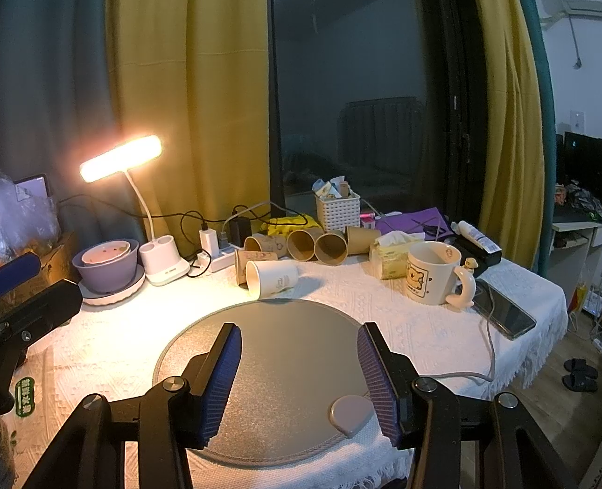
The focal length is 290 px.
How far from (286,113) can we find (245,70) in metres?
0.272

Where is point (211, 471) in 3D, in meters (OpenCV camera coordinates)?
(-0.090, 0.227, 0.212)

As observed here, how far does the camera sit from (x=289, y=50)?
739mm

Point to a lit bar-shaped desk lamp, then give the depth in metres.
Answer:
(121, 158), 0.413 metres

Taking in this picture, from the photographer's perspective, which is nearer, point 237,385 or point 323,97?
point 237,385

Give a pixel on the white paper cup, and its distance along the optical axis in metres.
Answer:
[274,277], 0.504 metres

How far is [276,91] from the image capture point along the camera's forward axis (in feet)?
2.118

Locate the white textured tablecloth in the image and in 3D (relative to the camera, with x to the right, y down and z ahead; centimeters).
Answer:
(401, 317), at (16.4, 11.8, 43.9)

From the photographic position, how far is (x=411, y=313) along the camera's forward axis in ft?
1.461

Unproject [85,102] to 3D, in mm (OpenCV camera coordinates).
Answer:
(-462, -310, 432)

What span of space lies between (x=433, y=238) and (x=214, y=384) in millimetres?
652

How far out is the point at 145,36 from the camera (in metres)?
0.439

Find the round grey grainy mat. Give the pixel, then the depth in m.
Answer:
[284,350], 0.385 m

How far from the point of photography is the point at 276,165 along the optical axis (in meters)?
0.746

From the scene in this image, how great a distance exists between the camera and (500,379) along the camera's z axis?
0.314m

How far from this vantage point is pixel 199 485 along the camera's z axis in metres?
0.193

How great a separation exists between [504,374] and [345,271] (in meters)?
0.374

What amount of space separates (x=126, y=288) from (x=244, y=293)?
0.256 m

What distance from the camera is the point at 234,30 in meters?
0.488

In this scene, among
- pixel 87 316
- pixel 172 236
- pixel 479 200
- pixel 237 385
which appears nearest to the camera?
pixel 237 385

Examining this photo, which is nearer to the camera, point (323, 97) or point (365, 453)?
point (365, 453)
